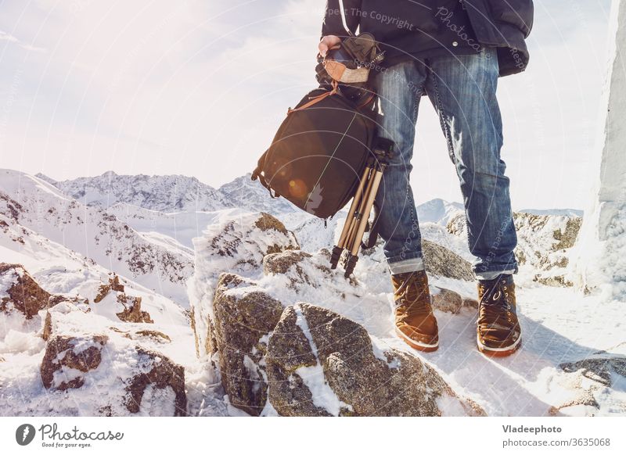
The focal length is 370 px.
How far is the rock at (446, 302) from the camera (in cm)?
278.9
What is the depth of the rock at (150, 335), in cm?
281.6
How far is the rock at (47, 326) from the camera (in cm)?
279.9
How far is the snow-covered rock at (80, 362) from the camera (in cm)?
187.3
